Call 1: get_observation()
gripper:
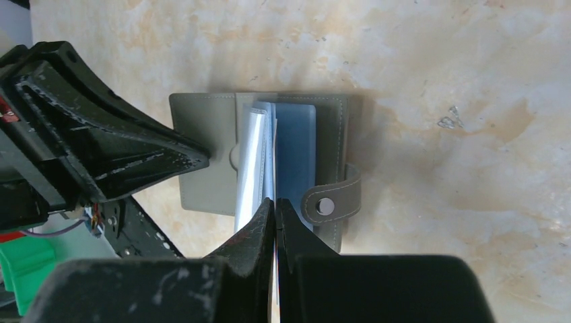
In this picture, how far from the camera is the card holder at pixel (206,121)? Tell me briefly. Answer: Approximately 234 millimetres.
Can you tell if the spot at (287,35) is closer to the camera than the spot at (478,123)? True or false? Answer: false
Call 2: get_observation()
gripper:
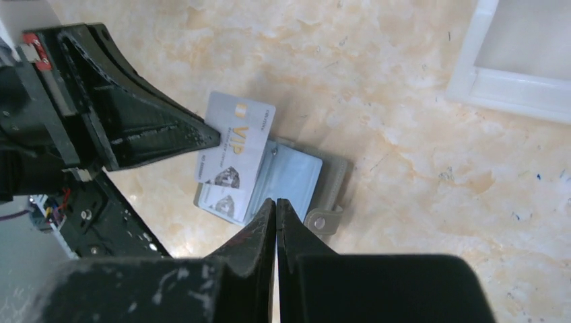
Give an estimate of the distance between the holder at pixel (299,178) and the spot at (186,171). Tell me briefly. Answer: Just about 159 millimetres.
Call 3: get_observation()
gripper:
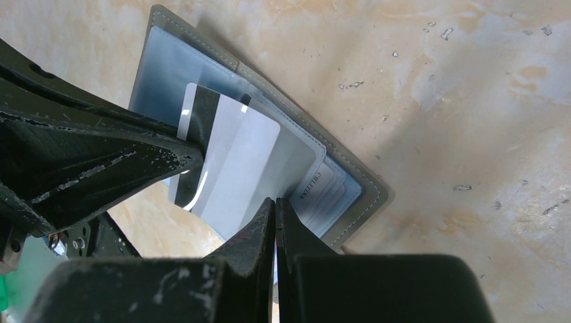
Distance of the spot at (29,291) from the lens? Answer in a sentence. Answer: Its depth is about 497 millimetres.
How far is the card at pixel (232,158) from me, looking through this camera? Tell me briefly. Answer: 161 millimetres from the camera.
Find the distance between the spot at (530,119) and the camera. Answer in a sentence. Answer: That's 98 millimetres.
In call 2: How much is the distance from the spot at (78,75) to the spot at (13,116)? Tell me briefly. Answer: Close to 51 millimetres.
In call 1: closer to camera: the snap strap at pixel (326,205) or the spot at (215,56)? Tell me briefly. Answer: Closer: the snap strap at pixel (326,205)
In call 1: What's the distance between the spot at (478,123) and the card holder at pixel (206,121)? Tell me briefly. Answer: Approximately 184 millimetres.
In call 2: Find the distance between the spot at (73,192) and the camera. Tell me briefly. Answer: Approximately 414 millimetres.
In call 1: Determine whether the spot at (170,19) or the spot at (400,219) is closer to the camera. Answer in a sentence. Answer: That's the spot at (400,219).
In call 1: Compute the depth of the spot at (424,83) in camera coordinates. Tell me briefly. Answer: Roughly 155 millimetres from the viewpoint.
